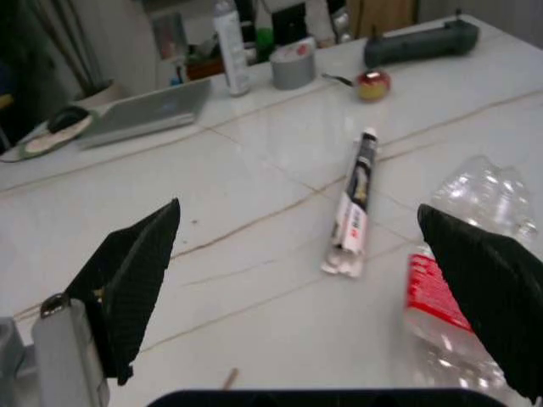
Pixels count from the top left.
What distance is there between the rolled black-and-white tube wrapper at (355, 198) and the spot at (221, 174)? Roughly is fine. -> 231 mm.
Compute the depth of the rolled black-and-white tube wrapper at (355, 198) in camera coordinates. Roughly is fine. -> 311 mm.
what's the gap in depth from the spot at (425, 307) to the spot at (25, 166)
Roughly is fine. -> 477 mm.
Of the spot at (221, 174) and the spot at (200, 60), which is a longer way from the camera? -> The spot at (200, 60).
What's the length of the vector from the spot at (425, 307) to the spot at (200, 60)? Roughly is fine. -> 2171 mm.
